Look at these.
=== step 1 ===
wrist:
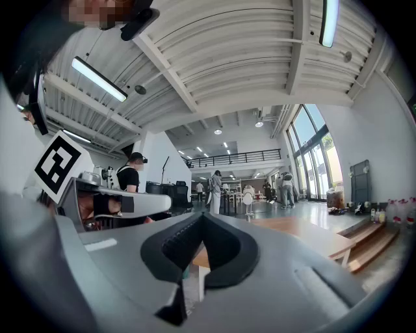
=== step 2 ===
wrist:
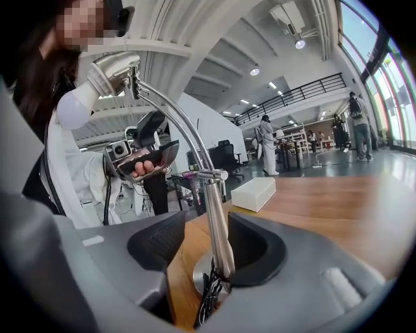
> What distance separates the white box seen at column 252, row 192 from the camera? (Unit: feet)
about 1.3 feet
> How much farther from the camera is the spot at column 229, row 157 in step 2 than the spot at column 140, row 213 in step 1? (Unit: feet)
8.9 feet
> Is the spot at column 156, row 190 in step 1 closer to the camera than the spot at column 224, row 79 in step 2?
yep
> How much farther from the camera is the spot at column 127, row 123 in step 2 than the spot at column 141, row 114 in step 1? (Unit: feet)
2.9 feet
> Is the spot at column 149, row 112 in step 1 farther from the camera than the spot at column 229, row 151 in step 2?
nope
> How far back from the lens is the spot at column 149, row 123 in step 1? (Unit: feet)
about 8.1 feet
